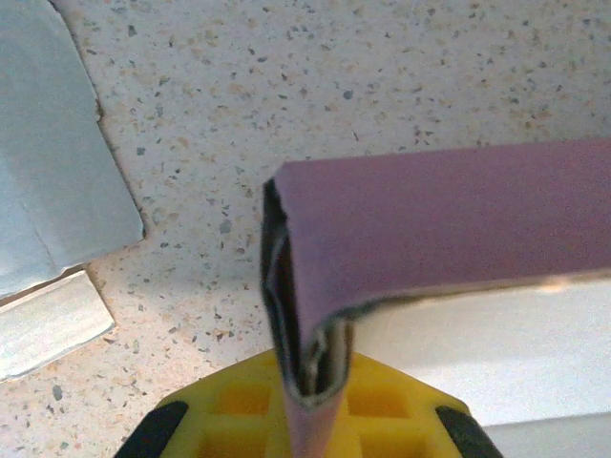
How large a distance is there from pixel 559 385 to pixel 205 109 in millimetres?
160

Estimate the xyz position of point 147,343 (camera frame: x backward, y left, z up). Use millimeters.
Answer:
(-133, 57, -41)

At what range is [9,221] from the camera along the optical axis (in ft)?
0.365

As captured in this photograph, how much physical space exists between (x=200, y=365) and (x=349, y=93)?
110 millimetres

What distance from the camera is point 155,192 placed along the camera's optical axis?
12.9 cm

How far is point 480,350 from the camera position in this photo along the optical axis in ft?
0.417

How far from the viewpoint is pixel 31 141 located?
114mm

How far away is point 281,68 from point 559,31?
9.9 cm

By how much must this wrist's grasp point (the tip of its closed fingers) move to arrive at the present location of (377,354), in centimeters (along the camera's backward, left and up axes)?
(-3.7, -2.4, -1.0)

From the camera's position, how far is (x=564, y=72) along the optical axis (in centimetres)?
13.1

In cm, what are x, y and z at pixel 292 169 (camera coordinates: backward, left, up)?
(-12.7, 0.4, 2.0)

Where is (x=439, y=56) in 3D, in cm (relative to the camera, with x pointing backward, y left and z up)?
(-12.9, -4.7, 6.0)

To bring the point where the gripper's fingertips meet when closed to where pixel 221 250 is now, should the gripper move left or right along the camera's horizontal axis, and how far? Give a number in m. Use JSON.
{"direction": "left", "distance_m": 0.031}

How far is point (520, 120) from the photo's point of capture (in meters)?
0.132

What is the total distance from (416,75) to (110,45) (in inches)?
4.16

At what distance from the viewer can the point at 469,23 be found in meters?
0.129

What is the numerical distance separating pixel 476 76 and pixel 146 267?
5.30 inches

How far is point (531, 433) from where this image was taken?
0.137 meters

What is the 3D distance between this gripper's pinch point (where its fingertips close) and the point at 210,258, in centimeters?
5.7

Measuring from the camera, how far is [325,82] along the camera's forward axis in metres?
0.128

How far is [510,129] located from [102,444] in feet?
0.613

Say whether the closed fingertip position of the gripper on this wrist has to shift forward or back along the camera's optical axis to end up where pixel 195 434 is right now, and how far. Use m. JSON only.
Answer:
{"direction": "back", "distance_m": 0.038}
